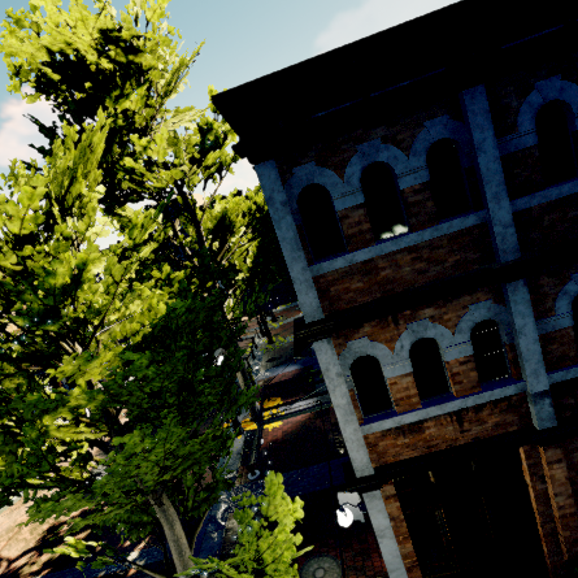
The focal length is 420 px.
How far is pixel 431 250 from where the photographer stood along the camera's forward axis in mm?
6386

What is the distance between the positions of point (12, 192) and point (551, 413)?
27.5 ft

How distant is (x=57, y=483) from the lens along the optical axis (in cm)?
521

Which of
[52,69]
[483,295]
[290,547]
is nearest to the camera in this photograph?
[290,547]

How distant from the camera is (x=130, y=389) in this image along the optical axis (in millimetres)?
5305

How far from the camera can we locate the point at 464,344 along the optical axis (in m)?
6.62

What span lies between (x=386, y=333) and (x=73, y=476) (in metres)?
5.07

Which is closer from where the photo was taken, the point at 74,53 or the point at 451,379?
the point at 451,379

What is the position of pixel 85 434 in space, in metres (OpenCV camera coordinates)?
(-2.89, 2.06, 5.73)

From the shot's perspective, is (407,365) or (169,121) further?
(169,121)

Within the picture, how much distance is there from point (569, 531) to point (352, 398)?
437 centimetres

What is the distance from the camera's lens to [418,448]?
7.01 metres

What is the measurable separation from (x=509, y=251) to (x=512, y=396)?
2.41 meters

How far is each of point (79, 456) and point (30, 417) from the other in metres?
2.08

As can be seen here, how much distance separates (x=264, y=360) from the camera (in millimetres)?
25074

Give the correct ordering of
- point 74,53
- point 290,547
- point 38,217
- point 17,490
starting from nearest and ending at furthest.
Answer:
point 38,217 < point 17,490 < point 290,547 < point 74,53

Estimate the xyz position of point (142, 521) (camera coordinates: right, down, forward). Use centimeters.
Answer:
(-265, 420, 729)

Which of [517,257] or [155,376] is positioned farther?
[517,257]

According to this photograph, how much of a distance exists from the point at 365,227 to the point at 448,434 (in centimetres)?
372

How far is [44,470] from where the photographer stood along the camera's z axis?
211 inches

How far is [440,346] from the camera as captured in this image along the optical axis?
669 cm

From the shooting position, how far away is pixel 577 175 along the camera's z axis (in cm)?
631

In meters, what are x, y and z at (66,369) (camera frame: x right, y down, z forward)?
(-2.54, 0.93, 4.65)
